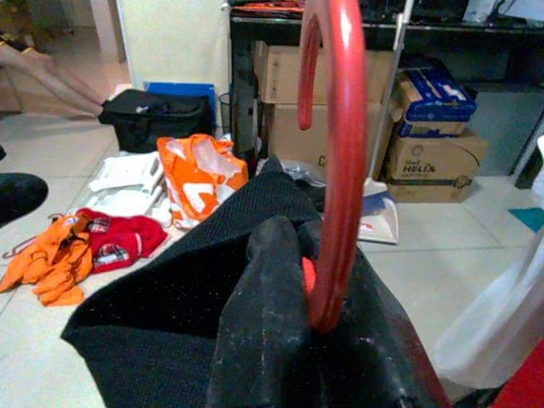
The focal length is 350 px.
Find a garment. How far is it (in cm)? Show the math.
Position in the image: (55, 263)
Opposite edges: (39, 299), (61, 217)
Size in the image = √((61 - 39)² + (299 - 217)²) = 85 px
Real size ≈ 25.0 cm
Distance = focal length · real size / size in the image = 350 · 25.0 / 85 = 102.9 cm
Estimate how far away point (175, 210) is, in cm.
111.7
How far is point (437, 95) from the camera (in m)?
1.138
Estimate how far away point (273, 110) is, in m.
1.164
